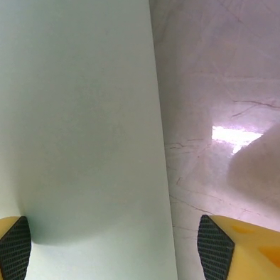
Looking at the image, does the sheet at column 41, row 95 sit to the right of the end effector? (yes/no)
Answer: No.
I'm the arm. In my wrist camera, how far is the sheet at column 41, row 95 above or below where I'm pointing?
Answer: Jog 4.1 centimetres up.
